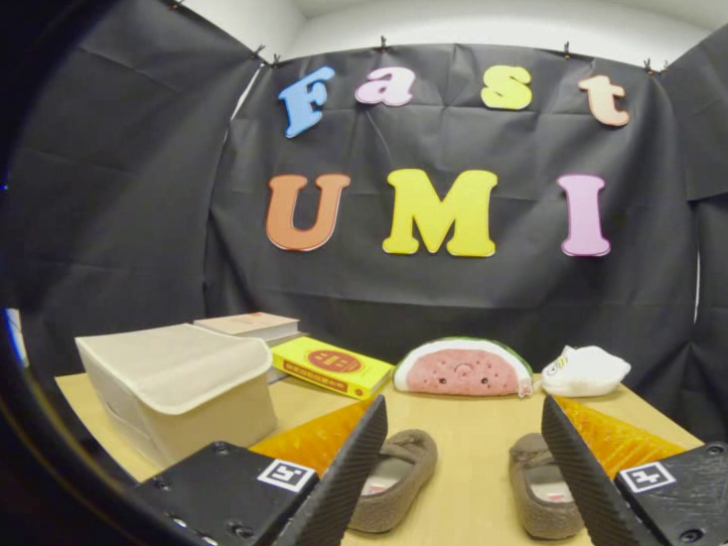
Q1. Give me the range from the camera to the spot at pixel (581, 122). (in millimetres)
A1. It's about 800 mm away.

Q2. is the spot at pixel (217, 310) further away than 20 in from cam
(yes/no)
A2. Yes.

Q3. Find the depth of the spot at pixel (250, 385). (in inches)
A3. It's about 17.4 in away.

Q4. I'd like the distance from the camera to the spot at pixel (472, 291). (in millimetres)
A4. The spot at pixel (472, 291) sits about 935 mm away.

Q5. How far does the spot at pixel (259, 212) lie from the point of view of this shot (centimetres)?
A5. 121.8 cm from the camera.

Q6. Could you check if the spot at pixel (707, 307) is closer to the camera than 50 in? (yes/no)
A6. Yes.

